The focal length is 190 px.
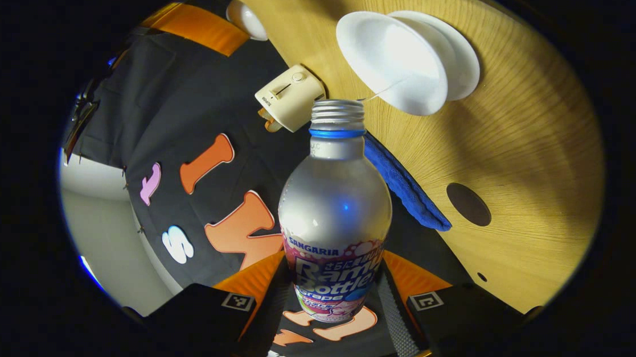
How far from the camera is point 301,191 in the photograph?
0.09m

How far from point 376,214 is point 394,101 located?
0.09m

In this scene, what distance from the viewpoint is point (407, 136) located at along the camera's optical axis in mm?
248

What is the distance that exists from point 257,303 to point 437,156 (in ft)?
0.84

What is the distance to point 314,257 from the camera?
3.32 inches

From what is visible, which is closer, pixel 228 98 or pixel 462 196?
pixel 462 196

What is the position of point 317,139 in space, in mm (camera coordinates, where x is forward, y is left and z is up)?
(87, 0, 22)

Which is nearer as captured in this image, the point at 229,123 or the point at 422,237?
the point at 422,237

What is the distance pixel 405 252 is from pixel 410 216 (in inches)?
5.00

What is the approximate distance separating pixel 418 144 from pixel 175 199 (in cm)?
94.3

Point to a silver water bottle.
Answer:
(334,208)

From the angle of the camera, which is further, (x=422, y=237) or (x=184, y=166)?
(x=184, y=166)

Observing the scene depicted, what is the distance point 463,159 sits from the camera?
0.496 ft

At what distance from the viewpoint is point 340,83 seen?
340mm

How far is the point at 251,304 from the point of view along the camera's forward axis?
0.206 ft

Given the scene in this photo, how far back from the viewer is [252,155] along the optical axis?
0.61m

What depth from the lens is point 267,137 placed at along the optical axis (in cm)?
59.5

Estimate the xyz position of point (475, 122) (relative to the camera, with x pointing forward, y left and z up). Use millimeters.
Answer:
(100, -127, 52)

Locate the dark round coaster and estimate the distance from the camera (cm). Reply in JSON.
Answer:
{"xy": [468, 204], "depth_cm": 18.9}

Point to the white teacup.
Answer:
(389,60)
